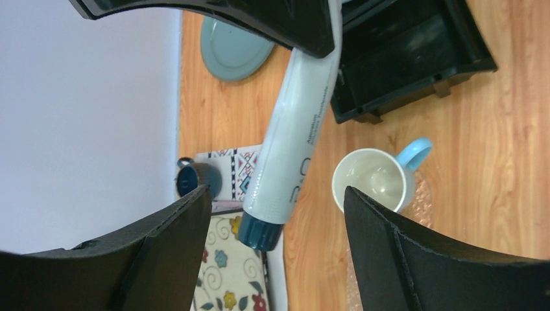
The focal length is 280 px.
Query: What's the camera's distance to the spot at pixel <464, 163>?
Result: 13.6 in.
Query: Please compare the tube located at <289, 142> and the spot at pixel <490, 102> and say which is nearer to the camera.
Result: The tube located at <289, 142>.
Query: Checking: how far is the spot at pixel <435, 286> from my camera right now?
Result: 2.5 in.
Query: dist the spot at pixel <383, 54> to the tube located at <289, 142>?
Result: 12.5 in.
Query: Which has the larger distance to the camera, the spot at pixel <383, 54> or the spot at pixel <155, 195>?
Result: The spot at pixel <155, 195>.
